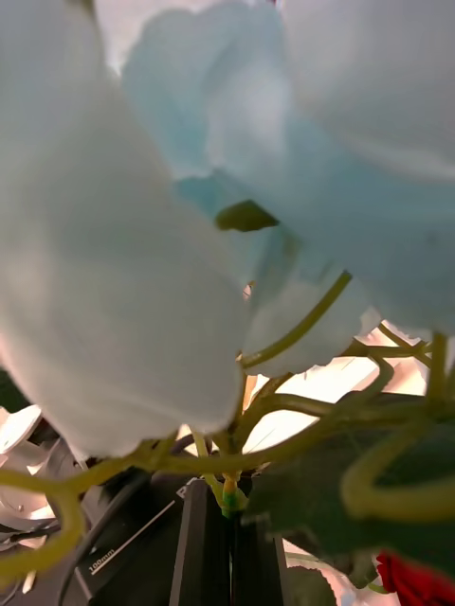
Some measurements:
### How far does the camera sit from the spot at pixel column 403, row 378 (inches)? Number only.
19.2

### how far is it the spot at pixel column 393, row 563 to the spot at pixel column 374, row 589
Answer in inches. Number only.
2.3

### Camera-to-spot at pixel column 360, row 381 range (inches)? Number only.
21.2

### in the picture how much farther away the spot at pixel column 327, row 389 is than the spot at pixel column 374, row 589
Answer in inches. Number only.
8.8

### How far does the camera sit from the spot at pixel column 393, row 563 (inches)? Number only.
12.4

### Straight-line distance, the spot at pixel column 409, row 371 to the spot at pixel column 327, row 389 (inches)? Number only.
5.0

